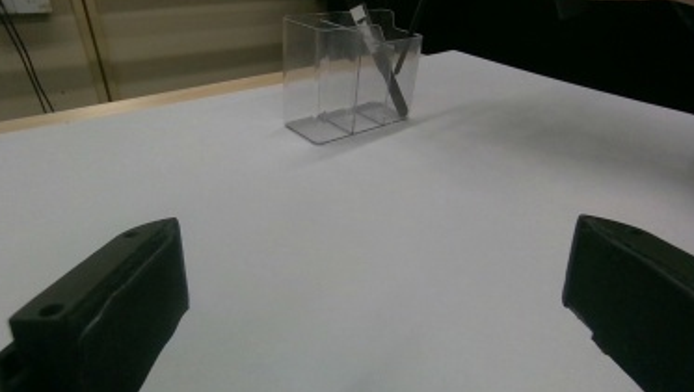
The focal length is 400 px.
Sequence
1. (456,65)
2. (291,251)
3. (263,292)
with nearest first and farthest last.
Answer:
(263,292), (291,251), (456,65)

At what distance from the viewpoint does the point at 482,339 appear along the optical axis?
0.201m

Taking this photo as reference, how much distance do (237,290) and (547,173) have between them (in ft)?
0.929

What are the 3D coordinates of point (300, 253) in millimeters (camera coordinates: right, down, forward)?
(-28, 35, 244)

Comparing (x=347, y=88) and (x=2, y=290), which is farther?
(x=347, y=88)

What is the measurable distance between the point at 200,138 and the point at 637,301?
13.74 inches

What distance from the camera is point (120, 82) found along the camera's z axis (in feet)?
4.427

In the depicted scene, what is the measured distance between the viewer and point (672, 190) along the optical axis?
0.348 meters

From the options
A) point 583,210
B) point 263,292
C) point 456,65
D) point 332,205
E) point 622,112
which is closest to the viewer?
point 263,292

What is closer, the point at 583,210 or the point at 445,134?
the point at 583,210

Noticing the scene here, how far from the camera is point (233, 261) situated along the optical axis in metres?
0.232

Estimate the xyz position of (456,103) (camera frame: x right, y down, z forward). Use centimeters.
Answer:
(13.1, -11.1, 48.9)

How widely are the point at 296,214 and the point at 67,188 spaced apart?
16.6cm

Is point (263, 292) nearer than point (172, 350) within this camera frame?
No

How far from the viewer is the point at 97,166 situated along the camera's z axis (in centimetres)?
30.7

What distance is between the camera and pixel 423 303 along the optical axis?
0.218 meters

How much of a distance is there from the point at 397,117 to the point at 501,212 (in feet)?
0.543

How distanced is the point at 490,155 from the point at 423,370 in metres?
0.248

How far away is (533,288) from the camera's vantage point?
0.235 meters

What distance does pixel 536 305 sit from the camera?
22.4 cm

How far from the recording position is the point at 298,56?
1.130 ft

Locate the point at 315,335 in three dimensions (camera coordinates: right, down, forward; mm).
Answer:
(-15, 68, 194)

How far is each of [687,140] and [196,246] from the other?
1.679ft
